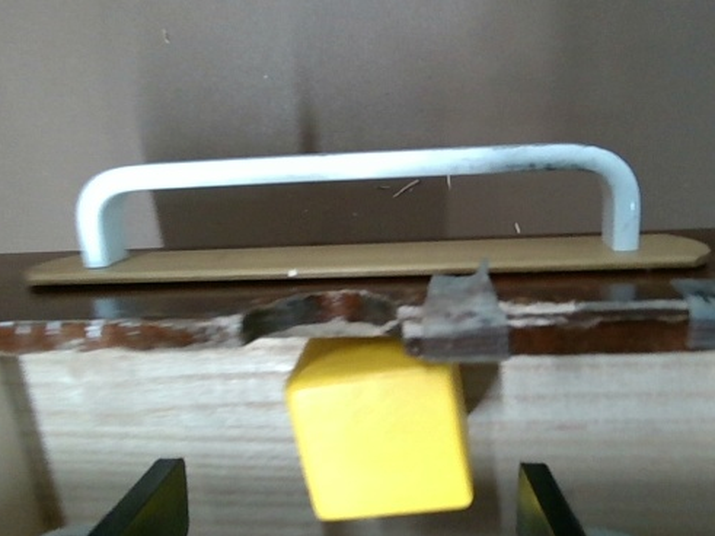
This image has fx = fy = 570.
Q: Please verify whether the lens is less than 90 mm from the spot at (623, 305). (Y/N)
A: N
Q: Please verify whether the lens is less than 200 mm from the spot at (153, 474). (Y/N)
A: Y
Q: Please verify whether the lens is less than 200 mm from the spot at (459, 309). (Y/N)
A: Y
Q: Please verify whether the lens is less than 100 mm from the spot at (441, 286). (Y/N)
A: N
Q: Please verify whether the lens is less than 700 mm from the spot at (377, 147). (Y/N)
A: Y
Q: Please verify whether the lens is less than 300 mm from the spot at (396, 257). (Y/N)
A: Y
